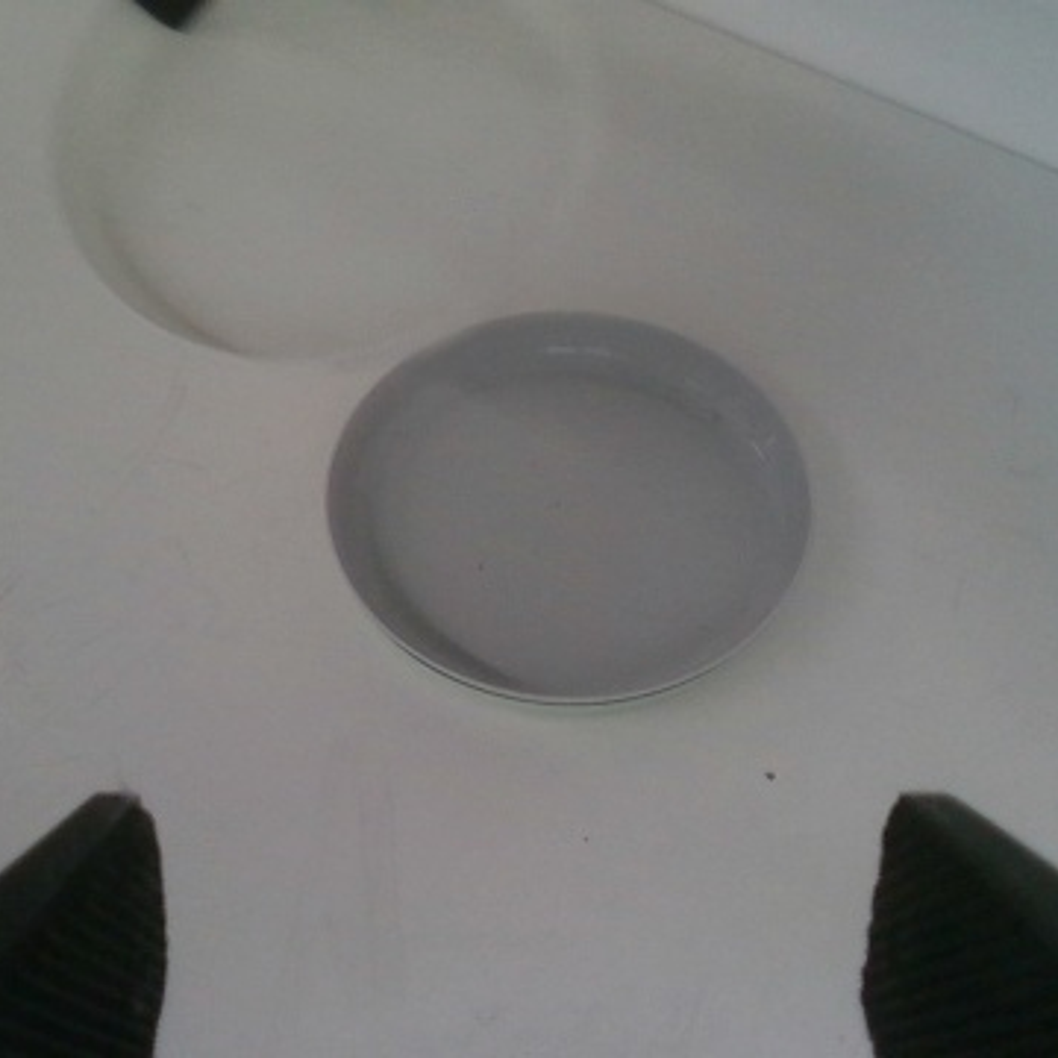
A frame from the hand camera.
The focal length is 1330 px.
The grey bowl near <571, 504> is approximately 18.5 centimeters in width.
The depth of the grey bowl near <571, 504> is 52.1 centimeters.
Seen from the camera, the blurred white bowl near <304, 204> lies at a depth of 61.8 centimeters.
